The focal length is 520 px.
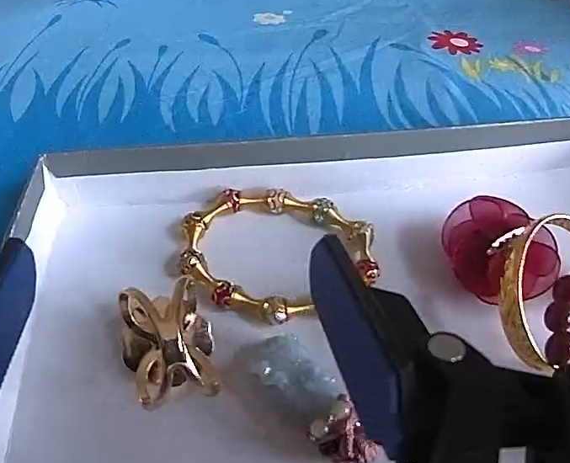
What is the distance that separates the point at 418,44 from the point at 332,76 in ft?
0.233

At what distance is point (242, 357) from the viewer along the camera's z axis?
175 millimetres

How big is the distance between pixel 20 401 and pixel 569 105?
0.317 m

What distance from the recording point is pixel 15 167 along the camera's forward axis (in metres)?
0.228

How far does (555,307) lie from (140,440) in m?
0.144

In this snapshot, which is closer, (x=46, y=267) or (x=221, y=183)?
(x=46, y=267)

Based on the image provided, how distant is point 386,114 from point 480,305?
0.121 m

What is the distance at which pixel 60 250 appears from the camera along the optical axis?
19.0 centimetres

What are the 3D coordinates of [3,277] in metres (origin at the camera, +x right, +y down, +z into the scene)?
(-0.053, 0.011, 0.090)

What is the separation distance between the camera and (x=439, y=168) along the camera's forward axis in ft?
0.722

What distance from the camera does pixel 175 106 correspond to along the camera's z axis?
10.44 inches

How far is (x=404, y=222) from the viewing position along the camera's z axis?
0.211 m

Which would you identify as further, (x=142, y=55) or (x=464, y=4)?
(x=464, y=4)

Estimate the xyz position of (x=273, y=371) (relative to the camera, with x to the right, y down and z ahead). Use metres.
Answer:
(-0.002, 0.045, 0.162)

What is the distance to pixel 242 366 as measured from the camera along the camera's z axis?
0.173 metres

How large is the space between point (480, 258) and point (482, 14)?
24.4cm

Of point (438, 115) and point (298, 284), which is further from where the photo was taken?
point (438, 115)

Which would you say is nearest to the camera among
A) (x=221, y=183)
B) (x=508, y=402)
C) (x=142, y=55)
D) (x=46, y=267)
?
(x=508, y=402)

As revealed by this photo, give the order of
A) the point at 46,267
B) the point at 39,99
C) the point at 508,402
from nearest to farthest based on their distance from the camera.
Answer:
1. the point at 508,402
2. the point at 46,267
3. the point at 39,99

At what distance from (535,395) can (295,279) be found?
12.1cm

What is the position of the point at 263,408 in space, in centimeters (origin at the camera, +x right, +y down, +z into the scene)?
(-0.5, 5.8, 16.4)

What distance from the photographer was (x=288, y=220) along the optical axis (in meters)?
0.211

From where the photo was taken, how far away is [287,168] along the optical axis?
8.30 inches
